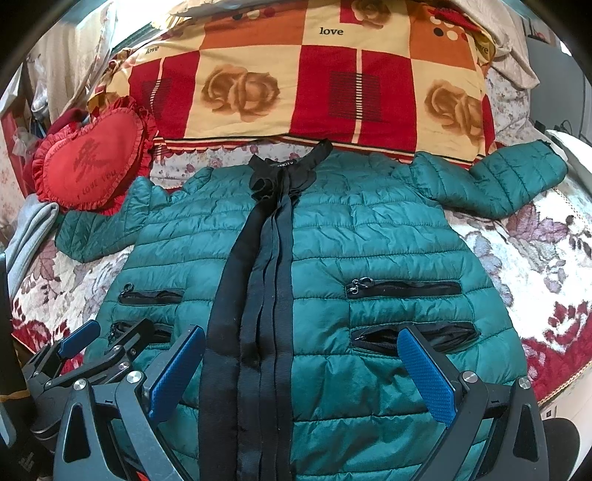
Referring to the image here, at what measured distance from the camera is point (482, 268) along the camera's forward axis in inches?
6.86

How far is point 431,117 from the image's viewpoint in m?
0.370

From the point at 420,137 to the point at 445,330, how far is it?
1.426 feet

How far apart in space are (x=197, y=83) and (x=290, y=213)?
48.4 centimetres

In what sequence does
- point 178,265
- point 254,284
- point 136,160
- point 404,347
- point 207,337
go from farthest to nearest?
1. point 136,160
2. point 178,265
3. point 254,284
4. point 207,337
5. point 404,347

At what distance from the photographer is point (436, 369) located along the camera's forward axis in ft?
0.228

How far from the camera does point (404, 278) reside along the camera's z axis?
0.601 feet

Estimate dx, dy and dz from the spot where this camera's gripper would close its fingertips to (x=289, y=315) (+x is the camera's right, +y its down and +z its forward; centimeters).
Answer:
(-0.8, 0.4, 4.3)

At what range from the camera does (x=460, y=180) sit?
27.7 cm

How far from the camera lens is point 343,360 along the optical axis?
14.6 cm

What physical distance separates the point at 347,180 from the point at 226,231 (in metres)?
0.206

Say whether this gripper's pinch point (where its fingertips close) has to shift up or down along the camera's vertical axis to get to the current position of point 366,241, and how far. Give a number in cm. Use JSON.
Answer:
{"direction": "up", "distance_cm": 5.7}

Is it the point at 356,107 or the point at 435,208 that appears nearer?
the point at 435,208

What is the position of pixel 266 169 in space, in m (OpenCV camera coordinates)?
(-0.060, -0.178, 0.412)

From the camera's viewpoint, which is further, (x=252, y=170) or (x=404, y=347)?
(x=252, y=170)

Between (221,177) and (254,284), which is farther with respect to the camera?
(221,177)

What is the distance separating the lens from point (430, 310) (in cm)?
16.1

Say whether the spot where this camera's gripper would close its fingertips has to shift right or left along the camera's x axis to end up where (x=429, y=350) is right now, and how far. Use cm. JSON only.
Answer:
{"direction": "right", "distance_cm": 5.5}

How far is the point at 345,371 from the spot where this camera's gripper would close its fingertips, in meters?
0.050

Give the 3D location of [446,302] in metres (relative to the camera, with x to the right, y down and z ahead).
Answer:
(0.127, 0.034, 0.163)

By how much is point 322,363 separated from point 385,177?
0.294 meters

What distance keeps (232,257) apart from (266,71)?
468mm

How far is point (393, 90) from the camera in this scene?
0.373 meters

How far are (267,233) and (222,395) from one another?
166 millimetres

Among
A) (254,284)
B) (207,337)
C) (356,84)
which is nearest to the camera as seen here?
(207,337)

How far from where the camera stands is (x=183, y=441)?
0.374ft

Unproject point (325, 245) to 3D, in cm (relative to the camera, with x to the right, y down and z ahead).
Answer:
(2.6, -1.6, 21.7)
